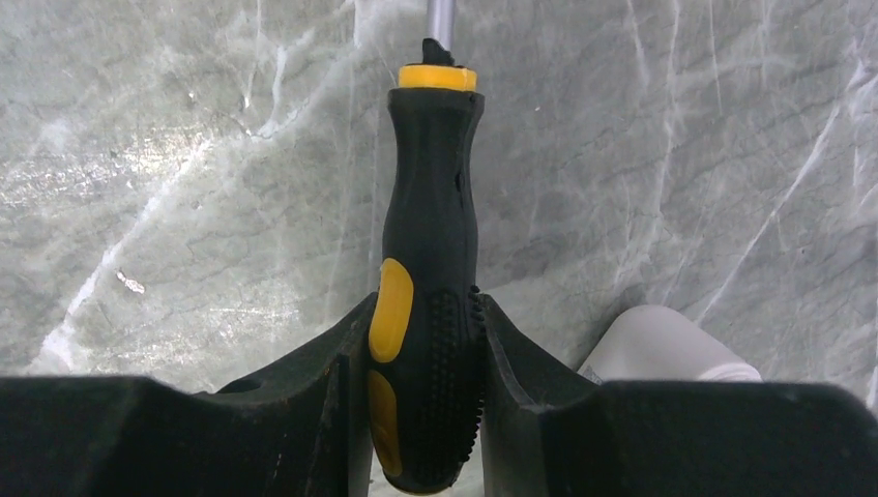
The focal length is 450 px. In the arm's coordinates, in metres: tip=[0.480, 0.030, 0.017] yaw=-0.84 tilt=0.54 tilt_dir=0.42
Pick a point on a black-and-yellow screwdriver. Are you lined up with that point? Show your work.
Black-and-yellow screwdriver: at (425, 377)
Going straight down, the gripper lands at: (429, 302)
Offset right in the image: about -0.007 m
Offset up in the image: about 0.004 m
Image right, in the arm's axes = (cos(yaw), sin(yaw)) = (cos(-0.84), sin(-0.84)) = (0.667, -0.745)
Image up, in the arm's axes = (-sin(yaw), cos(yaw)) = (0.745, 0.667)
Move = offset right * image right + offset up * image up = -0.007 * (0.667, -0.745) + 0.004 * (0.745, 0.667) = (-0.002, 0.008) m
New position = tip + move = (0.480, 0.030) + (-0.002, 0.008) = (0.478, 0.038) m
Distance to move = sqrt((-0.002)^2 + 0.008^2) = 0.008 m
Lined up (within 0.02 m)? 0.008 < 0.02, so yes
